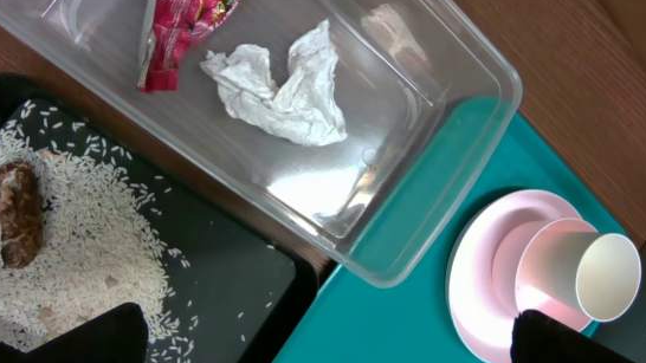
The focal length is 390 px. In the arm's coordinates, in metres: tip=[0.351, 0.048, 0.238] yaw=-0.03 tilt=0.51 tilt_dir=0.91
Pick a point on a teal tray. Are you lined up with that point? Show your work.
Teal tray: pixel (373, 348)
Spot straight below the gripper: (240, 213)
Gap right in the image ≈ 0.123 m
Gap up in the image ≈ -0.133 m
Image right, in the arm's axes = (cos(yaw), sin(yaw)) = (cos(-0.03), sin(-0.03)) = (1.000, -0.030)
Image up, in the arm's axes = (-sin(yaw), cos(yaw)) = (0.030, 1.000)
Move = gap right × image right + gap up × image up = 0.123 × (1.000, -0.030) + (-0.133) × (0.030, 1.000) = (0.119, -0.137) m
Target = tip + move = (0.351, 0.048) + (0.119, -0.137) = (0.470, -0.089) m
Length of the move = √(0.119² + (-0.137)²) = 0.181 m
Lined up (within 0.02 m)? 0.181 ≥ 0.02, so no
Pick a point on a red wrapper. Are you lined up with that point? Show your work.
Red wrapper: pixel (194, 0)
Spot straight below the gripper: (240, 213)
Gap right in the image ≈ -0.035 m
Gap up in the image ≈ 0.160 m
Image right, in the arm's axes = (cos(yaw), sin(yaw)) = (cos(-0.03), sin(-0.03)) = (1.000, -0.030)
Image up, in the arm's axes = (-sin(yaw), cos(yaw)) = (0.030, 1.000)
Move = gap right × image right + gap up × image up = -0.035 × (1.000, -0.030) + 0.160 × (0.030, 1.000) = (-0.030, 0.161) m
Target = tip + move = (0.351, 0.048) + (-0.030, 0.161) = (0.321, 0.209) m
Length of the move = √((-0.030)² + 0.161²) = 0.164 m
Lined up (within 0.02 m)? 0.164 ≥ 0.02, so no
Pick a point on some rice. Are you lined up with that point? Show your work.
Rice: pixel (95, 271)
Spot straight below the gripper: (240, 213)
Gap right in the image ≈ -0.110 m
Gap up in the image ≈ -0.041 m
Image right, in the arm's axes = (cos(yaw), sin(yaw)) = (cos(-0.03), sin(-0.03)) = (1.000, -0.030)
Image up, in the arm's axes = (-sin(yaw), cos(yaw)) = (0.030, 1.000)
Move = gap right × image right + gap up × image up = -0.110 × (1.000, -0.030) + (-0.041) × (0.030, 1.000) = (-0.111, -0.038) m
Target = tip + move = (0.351, 0.048) + (-0.111, -0.038) = (0.240, 0.010) m
Length of the move = √((-0.111)² + (-0.038)²) = 0.117 m
Lined up (within 0.02 m)? 0.117 ≥ 0.02, so no
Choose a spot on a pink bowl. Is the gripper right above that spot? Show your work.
Pink bowl: pixel (517, 298)
Spot straight below the gripper: (240, 213)
Gap right in the image ≈ 0.252 m
Gap up in the image ≈ -0.082 m
Image right, in the arm's axes = (cos(yaw), sin(yaw)) = (cos(-0.03), sin(-0.03)) = (1.000, -0.030)
Image up, in the arm's axes = (-sin(yaw), cos(yaw)) = (0.030, 1.000)
Move = gap right × image right + gap up × image up = 0.252 × (1.000, -0.030) + (-0.082) × (0.030, 1.000) = (0.250, -0.090) m
Target = tip + move = (0.351, 0.048) + (0.250, -0.090) = (0.601, -0.042) m
Length of the move = √(0.250² + (-0.090)²) = 0.266 m
Lined up (within 0.02 m)? 0.266 ≥ 0.02, so no
